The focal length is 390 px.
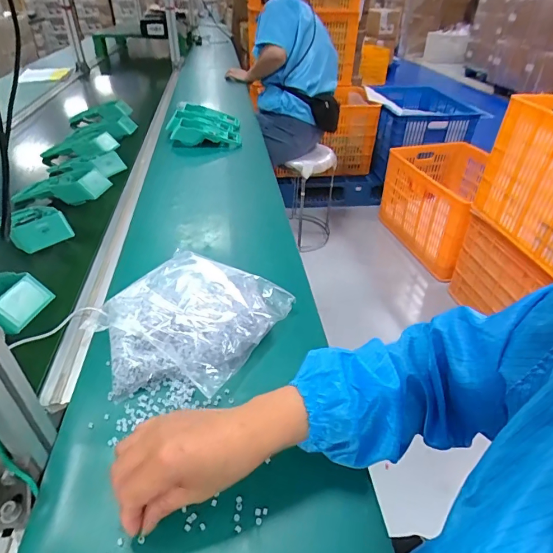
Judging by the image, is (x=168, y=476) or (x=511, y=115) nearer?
(x=168, y=476)

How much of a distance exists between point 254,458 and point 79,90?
6.729 feet

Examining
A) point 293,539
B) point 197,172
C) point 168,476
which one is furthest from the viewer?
point 197,172

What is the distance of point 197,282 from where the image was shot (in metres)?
0.51

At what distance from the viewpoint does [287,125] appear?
1.66 metres

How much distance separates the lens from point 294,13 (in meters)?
1.45

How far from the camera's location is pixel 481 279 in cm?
156.2

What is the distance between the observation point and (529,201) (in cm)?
122.4

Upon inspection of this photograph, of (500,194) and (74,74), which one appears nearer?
(500,194)

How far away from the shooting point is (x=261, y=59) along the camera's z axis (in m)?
1.57

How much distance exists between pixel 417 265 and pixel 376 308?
1.402 feet

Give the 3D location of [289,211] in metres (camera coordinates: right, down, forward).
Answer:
(0.078, -0.386, 2.331)

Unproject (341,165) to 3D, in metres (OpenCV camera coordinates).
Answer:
(0.399, -0.680, 2.412)

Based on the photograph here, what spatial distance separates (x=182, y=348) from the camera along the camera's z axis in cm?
45.8

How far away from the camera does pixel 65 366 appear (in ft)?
1.54

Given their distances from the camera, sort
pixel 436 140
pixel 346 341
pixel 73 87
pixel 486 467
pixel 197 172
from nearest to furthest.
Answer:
pixel 486 467 < pixel 197 172 < pixel 346 341 < pixel 73 87 < pixel 436 140

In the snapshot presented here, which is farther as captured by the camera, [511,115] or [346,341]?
[346,341]

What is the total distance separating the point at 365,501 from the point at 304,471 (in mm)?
60

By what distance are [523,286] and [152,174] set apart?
4.085 ft

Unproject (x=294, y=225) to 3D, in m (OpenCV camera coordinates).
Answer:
(0.100, -0.291, 2.238)

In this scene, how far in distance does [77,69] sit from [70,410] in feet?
6.07

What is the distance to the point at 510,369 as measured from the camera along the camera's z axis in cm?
27.1

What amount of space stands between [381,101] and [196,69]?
3.882 feet
